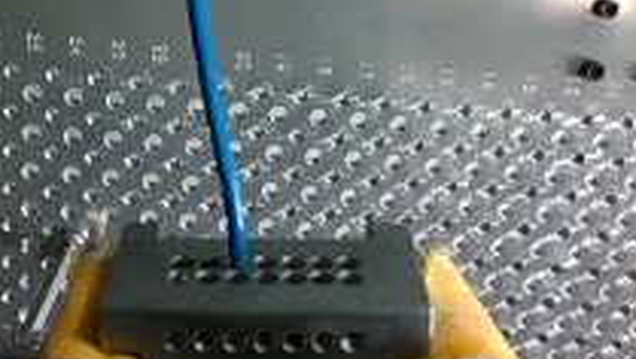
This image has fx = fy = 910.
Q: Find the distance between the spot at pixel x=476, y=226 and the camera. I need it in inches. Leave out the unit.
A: 18.7
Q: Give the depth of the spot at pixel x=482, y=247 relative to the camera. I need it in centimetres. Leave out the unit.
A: 47.8
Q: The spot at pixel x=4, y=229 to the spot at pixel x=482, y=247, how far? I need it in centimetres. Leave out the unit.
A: 24.4
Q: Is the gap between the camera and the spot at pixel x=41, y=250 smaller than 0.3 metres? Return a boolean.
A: false
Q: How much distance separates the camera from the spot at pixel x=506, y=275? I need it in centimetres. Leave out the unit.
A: 48.5
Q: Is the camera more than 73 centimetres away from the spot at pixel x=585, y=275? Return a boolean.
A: false
